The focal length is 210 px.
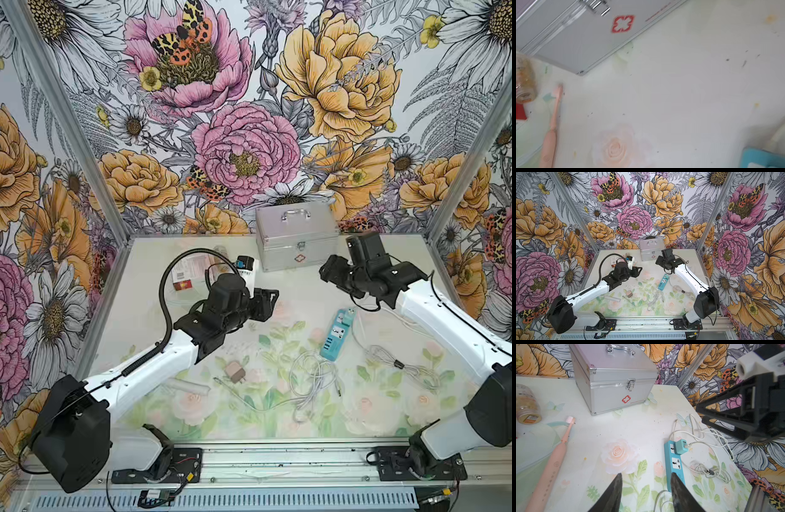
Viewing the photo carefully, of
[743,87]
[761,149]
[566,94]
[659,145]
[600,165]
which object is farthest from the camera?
[566,94]

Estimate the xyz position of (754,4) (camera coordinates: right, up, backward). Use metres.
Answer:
(0.135, 0.097, -0.300)

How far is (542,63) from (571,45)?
0.180 m

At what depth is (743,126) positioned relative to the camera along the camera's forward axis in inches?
10.88

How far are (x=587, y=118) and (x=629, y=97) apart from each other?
0.093m

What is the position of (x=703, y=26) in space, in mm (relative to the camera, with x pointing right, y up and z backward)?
(75, 76, -319)

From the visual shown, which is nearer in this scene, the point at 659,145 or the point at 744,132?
the point at 744,132

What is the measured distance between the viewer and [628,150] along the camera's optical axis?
32.8 centimetres

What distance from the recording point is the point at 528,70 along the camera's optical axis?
426mm

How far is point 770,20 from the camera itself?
0.950ft

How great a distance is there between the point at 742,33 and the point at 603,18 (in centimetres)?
19.0

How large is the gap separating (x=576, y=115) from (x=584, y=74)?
7.6 centimetres

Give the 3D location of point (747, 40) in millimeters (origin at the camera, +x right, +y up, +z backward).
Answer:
(125, 52, -295)

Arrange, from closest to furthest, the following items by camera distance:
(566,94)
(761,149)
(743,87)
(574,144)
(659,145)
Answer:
(761,149) → (743,87) → (659,145) → (574,144) → (566,94)

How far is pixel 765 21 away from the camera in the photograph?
0.955 feet

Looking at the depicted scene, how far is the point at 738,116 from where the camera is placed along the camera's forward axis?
0.281 meters

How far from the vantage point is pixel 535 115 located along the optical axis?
0.422 metres

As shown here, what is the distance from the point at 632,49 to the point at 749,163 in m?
0.230

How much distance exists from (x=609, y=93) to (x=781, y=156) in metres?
0.252

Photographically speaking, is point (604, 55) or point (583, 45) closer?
point (583, 45)

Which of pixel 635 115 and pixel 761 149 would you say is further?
pixel 635 115

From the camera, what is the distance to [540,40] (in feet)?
0.903

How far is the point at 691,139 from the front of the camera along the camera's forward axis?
0.971 ft
